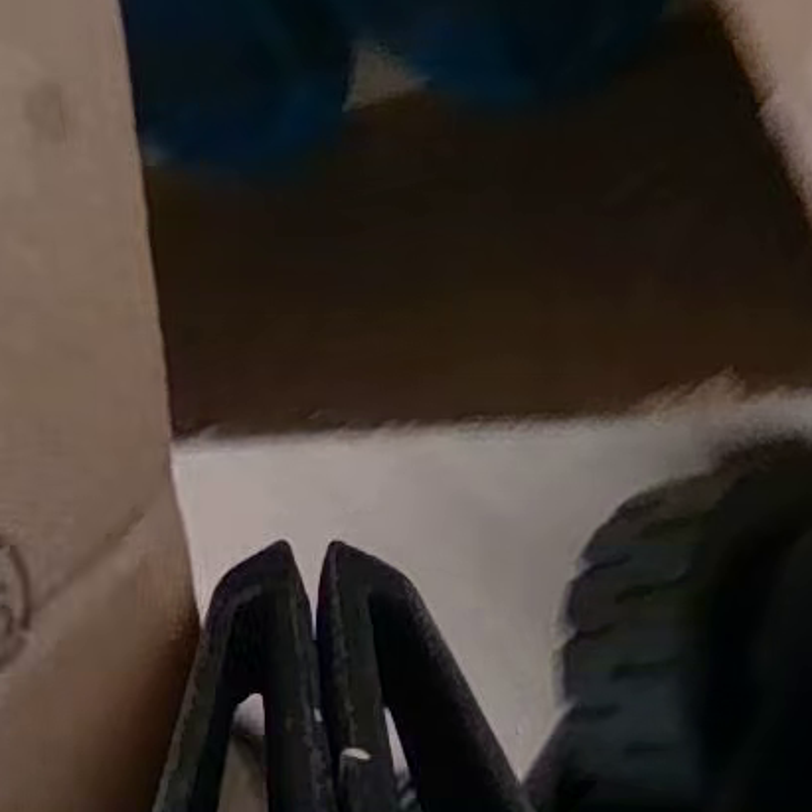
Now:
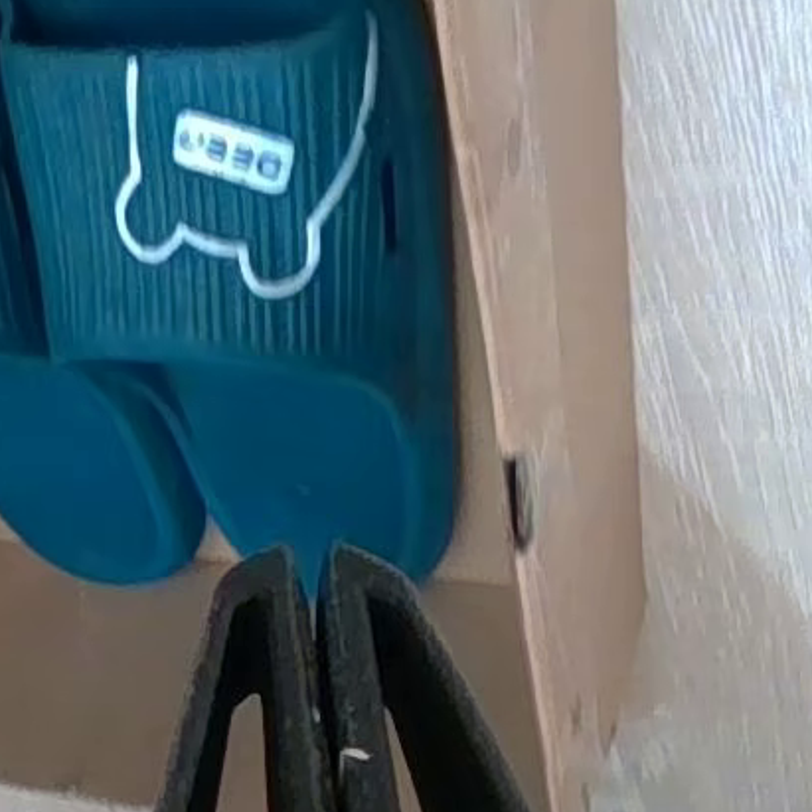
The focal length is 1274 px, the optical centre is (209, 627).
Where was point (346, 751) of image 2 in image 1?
on the gripper
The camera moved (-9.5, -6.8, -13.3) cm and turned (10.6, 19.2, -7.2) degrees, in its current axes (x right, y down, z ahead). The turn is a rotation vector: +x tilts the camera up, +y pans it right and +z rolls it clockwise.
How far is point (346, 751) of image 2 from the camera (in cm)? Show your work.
Match in image 1: it moves with the camera, so can't triangulate
Estimated depth ≈ 10.2 cm
